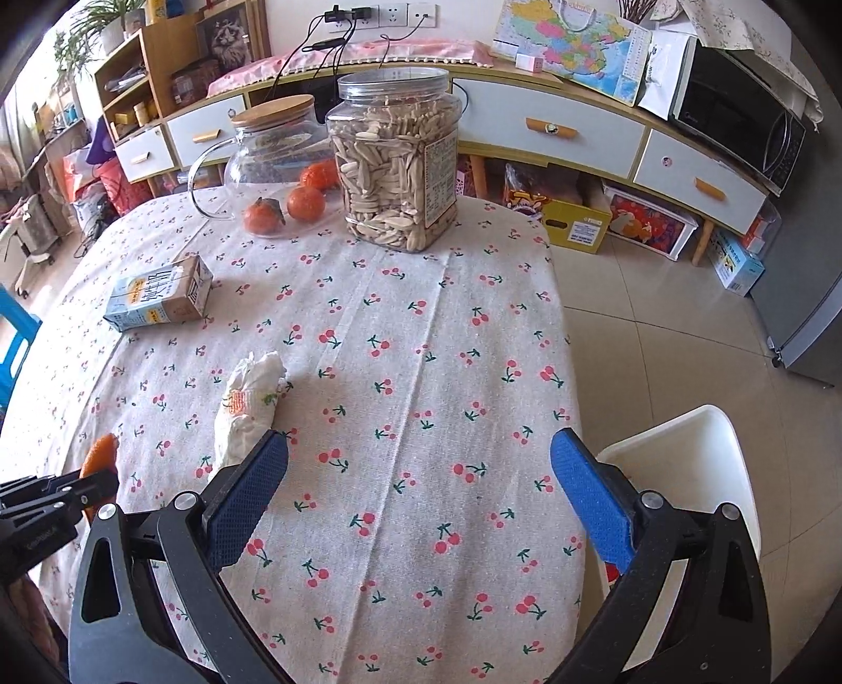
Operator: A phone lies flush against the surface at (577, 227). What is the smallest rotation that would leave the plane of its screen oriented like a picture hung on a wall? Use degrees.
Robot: 5
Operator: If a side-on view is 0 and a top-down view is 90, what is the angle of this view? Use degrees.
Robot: 56
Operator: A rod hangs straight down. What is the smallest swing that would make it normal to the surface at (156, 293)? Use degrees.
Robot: 6
